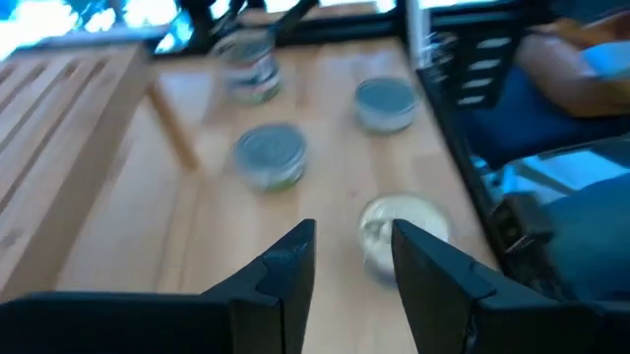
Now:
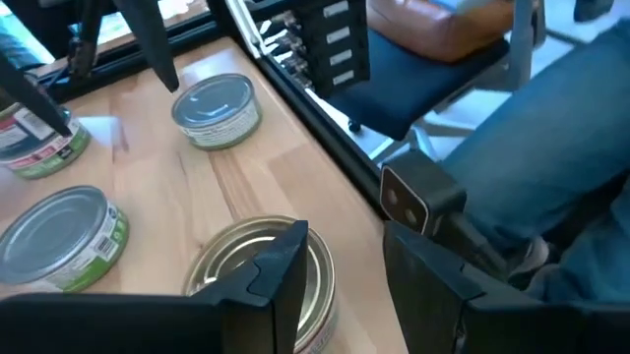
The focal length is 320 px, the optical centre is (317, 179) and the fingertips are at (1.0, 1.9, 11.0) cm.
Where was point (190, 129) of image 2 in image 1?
[364, 112]
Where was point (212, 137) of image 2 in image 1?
[376, 122]
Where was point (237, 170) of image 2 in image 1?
[388, 154]
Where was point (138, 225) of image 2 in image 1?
[312, 164]
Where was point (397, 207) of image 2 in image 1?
[503, 224]
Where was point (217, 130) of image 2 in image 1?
[381, 119]
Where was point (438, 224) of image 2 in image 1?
[527, 244]
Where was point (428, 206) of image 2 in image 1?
[525, 230]
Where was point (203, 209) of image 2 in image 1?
[358, 172]
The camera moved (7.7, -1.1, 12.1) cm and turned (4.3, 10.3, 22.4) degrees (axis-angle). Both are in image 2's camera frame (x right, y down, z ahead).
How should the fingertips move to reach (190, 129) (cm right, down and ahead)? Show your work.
In image 1: (364, 112)
Lens distortion: small
Corrected for the turn = (364, 112) rotated by (-4.3, -10.3, -22.4) degrees = (283, 135)
Disparity in x = 283 − 190 = 93 px
Pixels from centre = 283 − 317 = -34 px
Depth = (focal length × move right − pixels from centre × move ahead) / disparity = (320 × 7.7 − (-34) × 12.1) / 93 = (2464 − (-411.4)) / 93 = 2875.4 / 93 = 30.9 cm
Right of the camera ≈ -12.4 cm
Down from the camera ≈ -4.9 cm
Offset = (right, down, depth) − fingertips = (-12.4, -4.9, 30.9) − (1.0, 1.9, 11.0) = (-13.4, -6.8, 19.9) cm
Between the fingers? no
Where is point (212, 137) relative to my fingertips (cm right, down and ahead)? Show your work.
In image 1: (376, 122)
Lens distortion: small
Corrected for the turn = (376, 122) rotated by (-4.3, -10.3, -22.4) degrees = (298, 140)
Disparity in x = 298 − 212 = 86 px
Pixels from centre = 298 − 317 = -19 px
Depth = (focal length × move right − pixels from centre × move ahead) / disparity = (320 × 7.7 − (-19) × 12.1) / 86 = (2464 − (-229.9)) / 86 = 2693.9 / 86 = 31.3 cm
Right of the camera ≈ -10.4 cm
Down from the camera ≈ -4.2 cm
Offset = (right, down, depth) − fingertips = (-10.4, -4.2, 31.3) − (1.0, 1.9, 11.0) = (-11.4, -6.1, 20.3) cm
Between the fingers? no
